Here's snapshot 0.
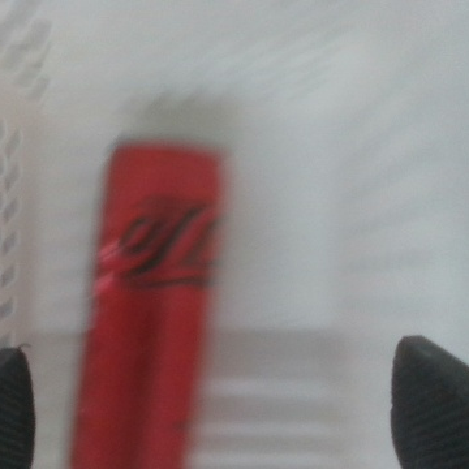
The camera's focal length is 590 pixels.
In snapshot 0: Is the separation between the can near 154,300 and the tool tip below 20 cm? Yes
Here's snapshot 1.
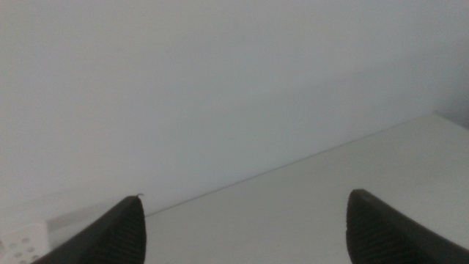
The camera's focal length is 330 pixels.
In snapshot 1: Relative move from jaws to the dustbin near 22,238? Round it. To touch the dustbin near 22,238, the robot must shift its gripper 29 cm left, 22 cm down and 26 cm forward.
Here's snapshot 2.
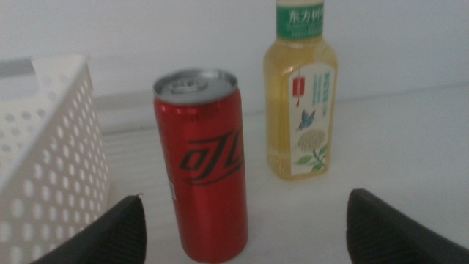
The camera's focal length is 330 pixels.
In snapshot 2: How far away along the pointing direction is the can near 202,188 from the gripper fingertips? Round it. The along-axis distance from the fingertips to the can near 202,188 works out to 9 cm.
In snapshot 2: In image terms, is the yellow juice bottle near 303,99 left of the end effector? No
